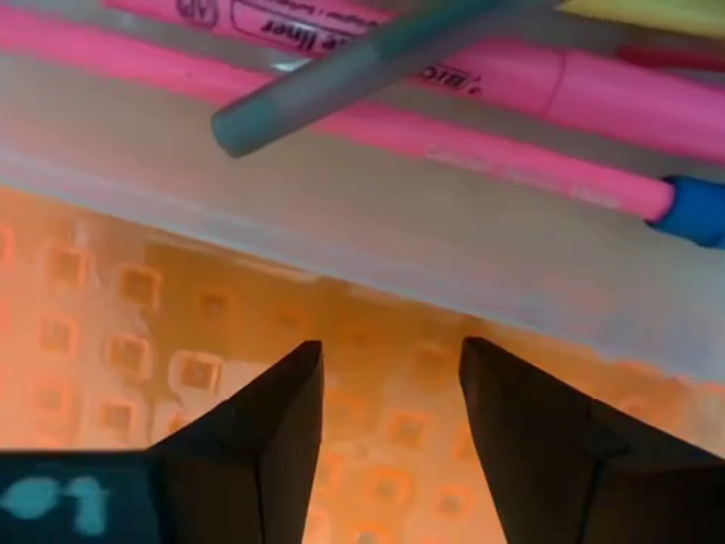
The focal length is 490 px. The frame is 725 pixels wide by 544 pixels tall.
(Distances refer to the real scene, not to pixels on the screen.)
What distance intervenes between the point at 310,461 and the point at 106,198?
0.07 metres

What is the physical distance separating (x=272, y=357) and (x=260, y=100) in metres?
0.06

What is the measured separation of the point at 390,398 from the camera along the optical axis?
114mm

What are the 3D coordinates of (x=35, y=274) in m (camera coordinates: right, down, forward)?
(-0.072, 0.000, 0.106)

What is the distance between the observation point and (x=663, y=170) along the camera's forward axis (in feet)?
0.31

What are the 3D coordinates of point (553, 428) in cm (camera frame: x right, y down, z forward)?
(2.7, 2.2, 6.8)

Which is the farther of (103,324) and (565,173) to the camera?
(103,324)

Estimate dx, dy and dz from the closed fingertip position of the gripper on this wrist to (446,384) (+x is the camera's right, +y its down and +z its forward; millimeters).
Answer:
(11, 6, 3)

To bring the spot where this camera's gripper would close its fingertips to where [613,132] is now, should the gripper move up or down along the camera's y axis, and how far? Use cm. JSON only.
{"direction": "up", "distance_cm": 4.4}

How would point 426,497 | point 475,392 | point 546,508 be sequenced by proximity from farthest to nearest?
point 426,497, point 475,392, point 546,508

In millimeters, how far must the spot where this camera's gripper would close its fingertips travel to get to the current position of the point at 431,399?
13

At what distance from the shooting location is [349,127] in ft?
0.28

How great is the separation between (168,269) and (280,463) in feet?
0.18

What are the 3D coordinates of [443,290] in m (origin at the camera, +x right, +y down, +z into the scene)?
(0.017, 0.004, 0.106)

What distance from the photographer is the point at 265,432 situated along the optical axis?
64mm

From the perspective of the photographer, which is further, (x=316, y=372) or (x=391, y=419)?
(x=391, y=419)

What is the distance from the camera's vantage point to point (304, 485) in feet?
0.27

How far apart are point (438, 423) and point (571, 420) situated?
0.168ft

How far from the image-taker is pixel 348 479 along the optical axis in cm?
12.2

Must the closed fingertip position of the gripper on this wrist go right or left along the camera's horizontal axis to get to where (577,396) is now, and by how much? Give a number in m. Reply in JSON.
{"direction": "right", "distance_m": 0.025}

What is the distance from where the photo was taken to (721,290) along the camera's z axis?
0.10 meters

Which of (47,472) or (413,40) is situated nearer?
(47,472)

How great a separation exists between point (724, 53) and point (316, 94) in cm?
6.7

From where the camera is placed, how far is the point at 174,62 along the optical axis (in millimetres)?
81

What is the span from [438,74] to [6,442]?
138 mm

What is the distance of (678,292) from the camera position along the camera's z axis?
0.336 feet

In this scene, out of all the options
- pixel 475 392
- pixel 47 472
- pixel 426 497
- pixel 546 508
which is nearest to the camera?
pixel 47 472
